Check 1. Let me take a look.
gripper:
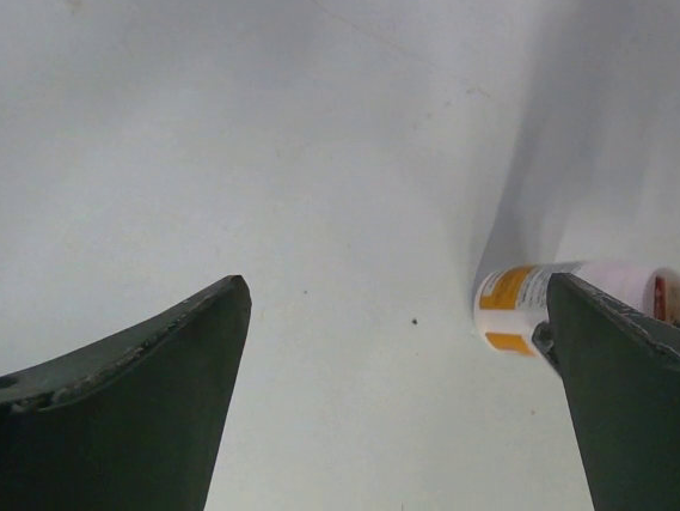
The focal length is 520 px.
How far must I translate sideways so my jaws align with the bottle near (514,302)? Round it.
0.06 m right.

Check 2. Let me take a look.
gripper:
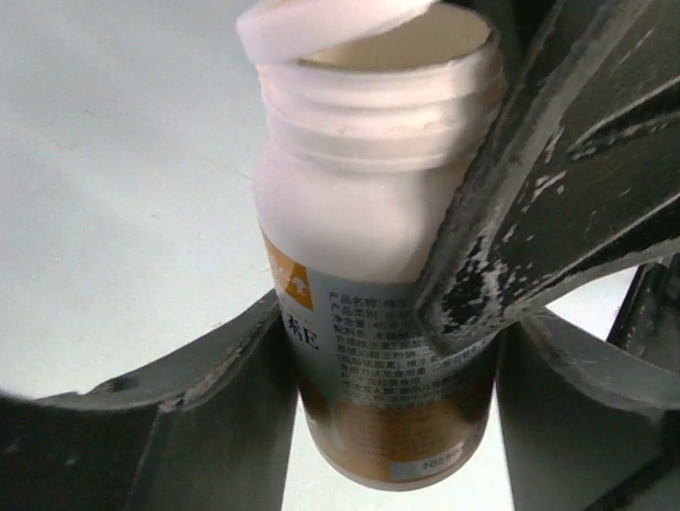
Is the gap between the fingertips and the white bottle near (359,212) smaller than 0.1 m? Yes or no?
Yes.

